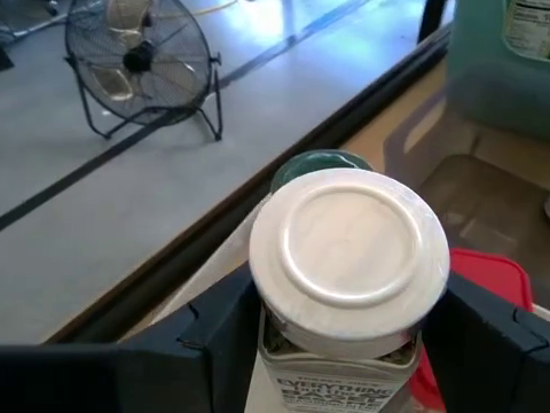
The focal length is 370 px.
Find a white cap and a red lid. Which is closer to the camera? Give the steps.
White cap: at (348, 254), depth ≈ 8.0 cm
Red lid: at (488, 270), depth ≈ 15.1 cm
Comparison: 8.0 < 15.1
Closer: white cap
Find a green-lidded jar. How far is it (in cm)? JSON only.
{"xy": [320, 160], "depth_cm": 15.8}
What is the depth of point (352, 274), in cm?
7.7
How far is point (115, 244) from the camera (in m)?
1.29
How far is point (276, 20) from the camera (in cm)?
231.9
